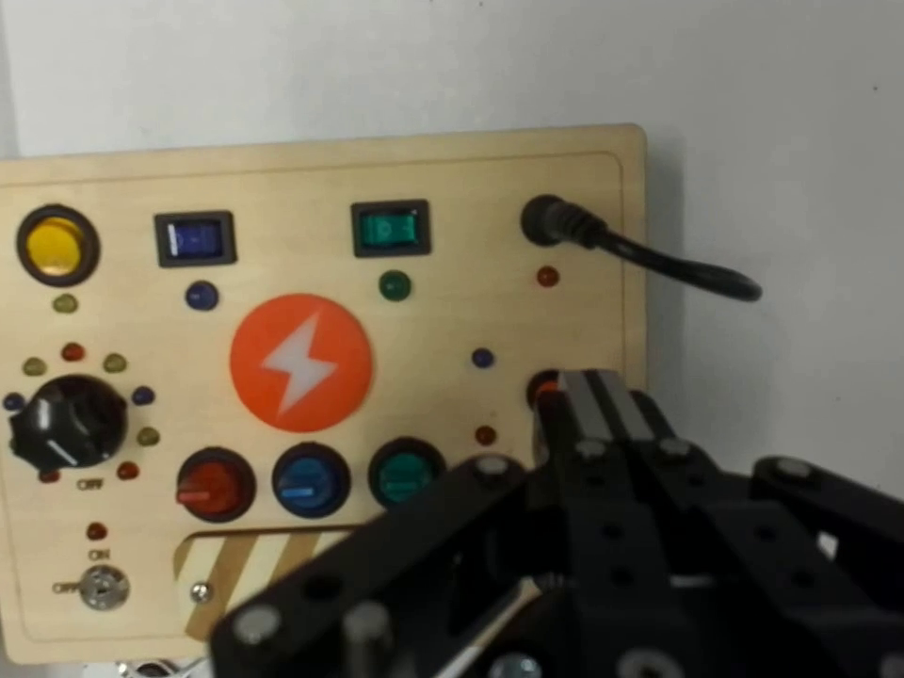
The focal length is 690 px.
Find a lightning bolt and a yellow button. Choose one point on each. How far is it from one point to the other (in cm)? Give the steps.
Lightning bolt: at (306, 370), depth: about 20.3 cm
Yellow button: at (56, 236), depth: about 19.8 cm
Gap across the image: about 8.0 cm
Depth gap = 20.3 - 19.8 = 0.5 cm
Distance = sqrt(gap across the image^2 + depth gap^2) = sqrt(8.0^2 + 0.5^2) = 8.0 cm
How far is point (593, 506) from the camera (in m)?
0.105
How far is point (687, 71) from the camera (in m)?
0.207
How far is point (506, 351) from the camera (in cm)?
20.0
